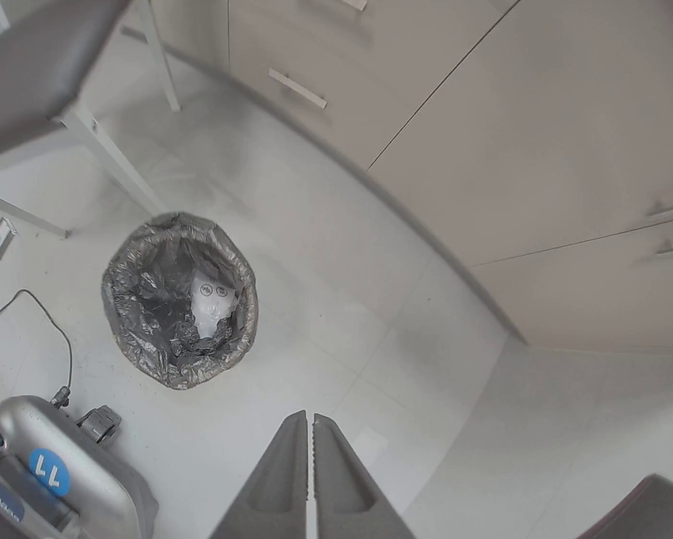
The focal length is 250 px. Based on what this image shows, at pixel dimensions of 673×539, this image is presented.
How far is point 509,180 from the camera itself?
38.5 cm

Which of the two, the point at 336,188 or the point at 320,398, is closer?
the point at 320,398

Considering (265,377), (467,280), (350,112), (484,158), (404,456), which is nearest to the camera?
(484,158)

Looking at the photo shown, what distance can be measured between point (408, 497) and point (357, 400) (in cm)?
44.7

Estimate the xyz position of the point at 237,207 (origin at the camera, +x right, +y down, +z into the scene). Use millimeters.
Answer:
(-253, -164, 603)

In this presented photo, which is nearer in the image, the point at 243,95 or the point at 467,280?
the point at 243,95

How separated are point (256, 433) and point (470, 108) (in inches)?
32.01

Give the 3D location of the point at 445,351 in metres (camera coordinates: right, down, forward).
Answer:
(0.358, 0.259, 0.747)

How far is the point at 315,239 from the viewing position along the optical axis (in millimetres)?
661

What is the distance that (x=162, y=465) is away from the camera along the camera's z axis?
42.8 centimetres

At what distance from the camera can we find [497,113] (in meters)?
0.309

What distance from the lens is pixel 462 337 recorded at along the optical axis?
2.550 feet

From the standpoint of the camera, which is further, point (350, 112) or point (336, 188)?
point (336, 188)

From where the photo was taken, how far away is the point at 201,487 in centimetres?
44.9

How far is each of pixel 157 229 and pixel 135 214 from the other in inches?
12.58

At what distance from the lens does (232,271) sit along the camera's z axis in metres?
0.348

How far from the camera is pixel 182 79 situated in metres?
0.600

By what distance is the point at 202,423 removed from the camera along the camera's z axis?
48.9 cm

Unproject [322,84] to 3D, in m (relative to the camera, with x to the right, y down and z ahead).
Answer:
(-0.019, -0.382, 0.444)

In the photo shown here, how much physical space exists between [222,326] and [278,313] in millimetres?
177

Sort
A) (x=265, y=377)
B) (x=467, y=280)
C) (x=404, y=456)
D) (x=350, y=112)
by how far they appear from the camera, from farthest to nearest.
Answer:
(x=467, y=280)
(x=404, y=456)
(x=265, y=377)
(x=350, y=112)

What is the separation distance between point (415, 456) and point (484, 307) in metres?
0.562

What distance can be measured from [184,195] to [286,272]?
34.2 centimetres
